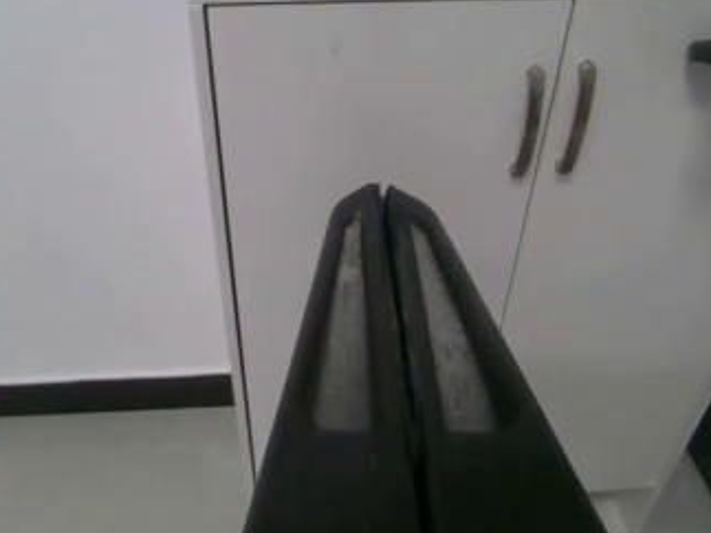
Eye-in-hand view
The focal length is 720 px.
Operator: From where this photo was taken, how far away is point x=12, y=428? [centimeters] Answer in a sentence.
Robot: Seen from the camera, point x=12, y=428 lies at a depth of 98.6 centimeters.
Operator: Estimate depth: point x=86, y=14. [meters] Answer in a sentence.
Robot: From where the picture was taken, point x=86, y=14 is about 0.653 meters away.
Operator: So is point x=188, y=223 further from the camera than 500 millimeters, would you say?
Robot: Yes
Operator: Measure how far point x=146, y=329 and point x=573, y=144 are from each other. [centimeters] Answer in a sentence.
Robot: The 3D distance between point x=146, y=329 and point x=573, y=144 comes to 62.1 centimeters.
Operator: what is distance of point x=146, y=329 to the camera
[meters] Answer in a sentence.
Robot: From the viewpoint of this photo, point x=146, y=329 is 0.929 meters away.
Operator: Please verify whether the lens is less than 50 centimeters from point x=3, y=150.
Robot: No
